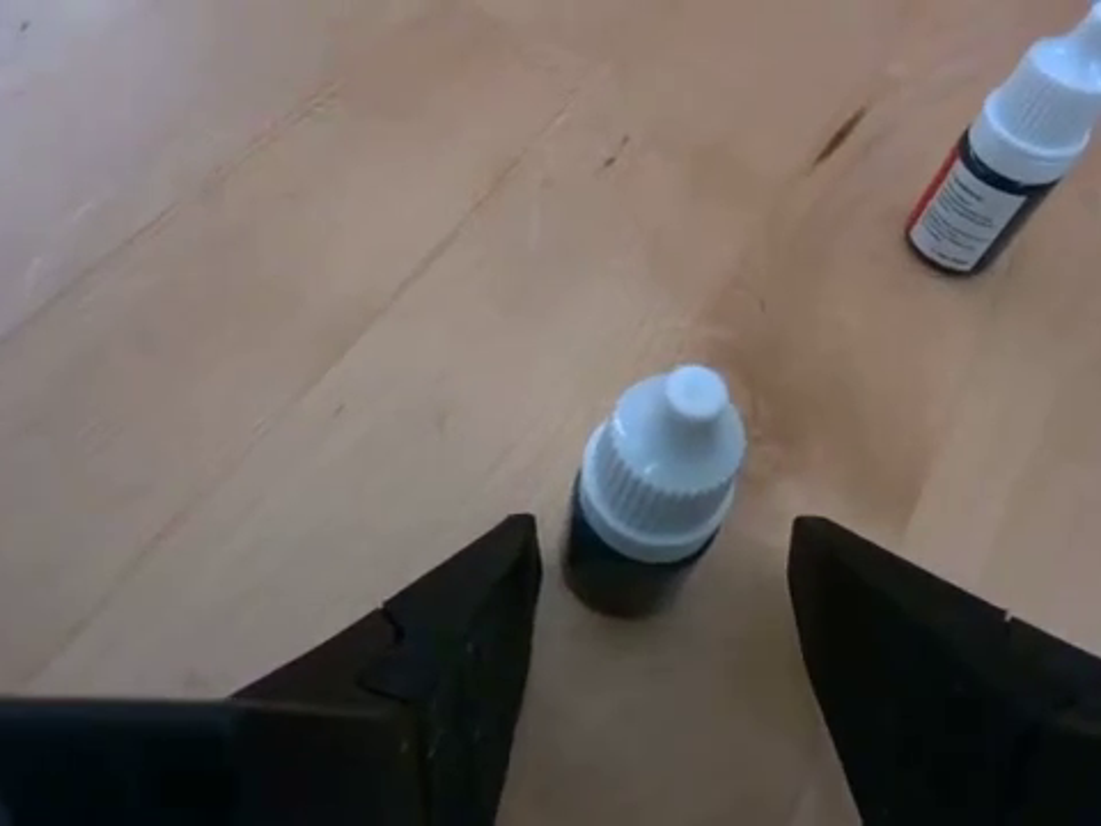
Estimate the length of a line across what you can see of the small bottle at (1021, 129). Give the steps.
Physical size ~ 1.7 cm
Opposite edges: (987, 101), (1067, 166)
Size in the image = sqrt((1067 - 987)**2 + (166 - 101)**2) = 103 px
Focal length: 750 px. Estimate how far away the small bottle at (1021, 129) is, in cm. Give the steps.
Depth = focal length * physical size / size in the image = 750 * 1.7 / 103 = 12.4 cm
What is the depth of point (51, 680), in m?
0.092
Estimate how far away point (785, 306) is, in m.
0.130
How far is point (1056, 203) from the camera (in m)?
0.148
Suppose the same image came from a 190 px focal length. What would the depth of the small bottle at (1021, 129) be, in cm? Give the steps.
Depth = focal length * physical size / size in the image = 190 * 1.7 / 103 = 3.1 cm
